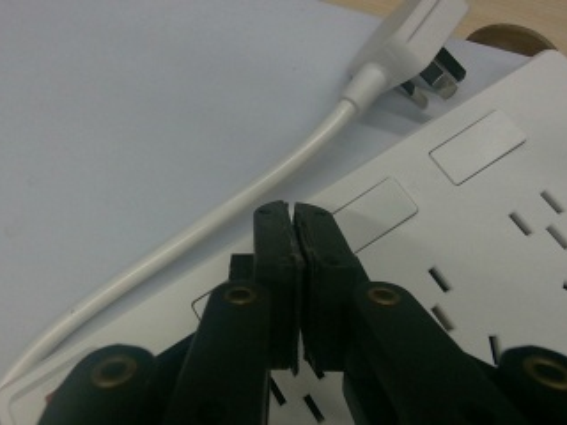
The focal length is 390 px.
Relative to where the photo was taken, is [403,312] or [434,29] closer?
[403,312]

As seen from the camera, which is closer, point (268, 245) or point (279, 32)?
point (268, 245)

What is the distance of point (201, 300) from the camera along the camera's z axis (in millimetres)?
111

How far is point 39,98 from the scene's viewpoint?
16.0cm

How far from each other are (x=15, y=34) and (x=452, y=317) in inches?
8.44

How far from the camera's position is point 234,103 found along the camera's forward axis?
6.30 inches

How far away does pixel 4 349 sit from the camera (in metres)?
0.130

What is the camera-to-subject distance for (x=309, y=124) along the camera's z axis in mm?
157

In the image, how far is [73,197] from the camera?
147 mm

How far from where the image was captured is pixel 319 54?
16.8 cm

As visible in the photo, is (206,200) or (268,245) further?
(206,200)

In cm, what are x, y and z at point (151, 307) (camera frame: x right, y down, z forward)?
(-3.9, 2.8, 11.1)

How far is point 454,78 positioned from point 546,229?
6.6cm

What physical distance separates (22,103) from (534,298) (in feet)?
0.667

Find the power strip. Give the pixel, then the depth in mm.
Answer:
(493, 204), 122 mm

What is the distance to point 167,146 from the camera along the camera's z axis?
0.154 m

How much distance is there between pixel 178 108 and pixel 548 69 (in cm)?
13.6

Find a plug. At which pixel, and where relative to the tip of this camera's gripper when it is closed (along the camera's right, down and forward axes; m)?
[413,41], offset (0.041, -0.062, 0.014)

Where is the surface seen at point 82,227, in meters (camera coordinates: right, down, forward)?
(-0.078, 0.006, 0.143)
